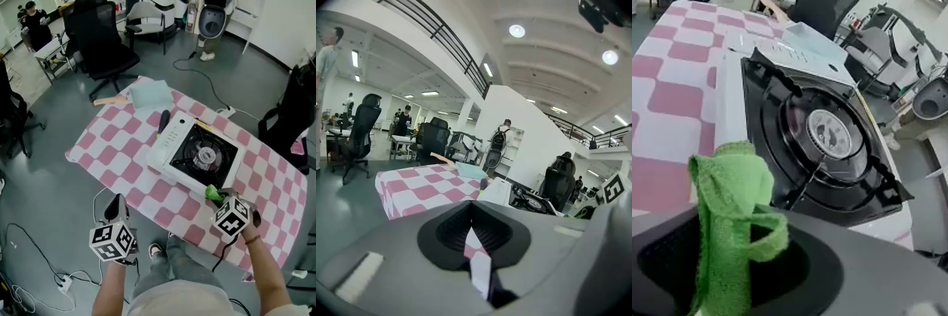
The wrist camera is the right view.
how far is the green cloth seen at (727, 213) from the portable stove seen at (821, 135) in real life
Reply in plain English. -> About 16.9 centimetres, straight-line.
which of the portable stove seen at (821, 135) and the green cloth seen at (727, 213) does the camera see from farther away
Reply in plain English. -> Probably the portable stove.
I need the actual distance from point (816, 116) to point (736, 106), not the on-screen one. Reply in plain English. -> Around 10.4 centimetres.
So is point (632, 5) further from the camera than 47 centimetres, would you say? -> Yep.
Estimate the true distance between point (655, 165) and point (658, 26). Reply in plain English. -> ~35.5 centimetres
Tell me how far it is between point (885, 105) and point (632, 5). Reply in plain English. -> Looks like 363.8 centimetres.
Find the depth of point (736, 106). Reply in plain English. -> It's roughly 16.3 centimetres from the lens.
i need the depth for point (816, 116)
Reply in plain English. -> It's roughly 22.3 centimetres from the lens.
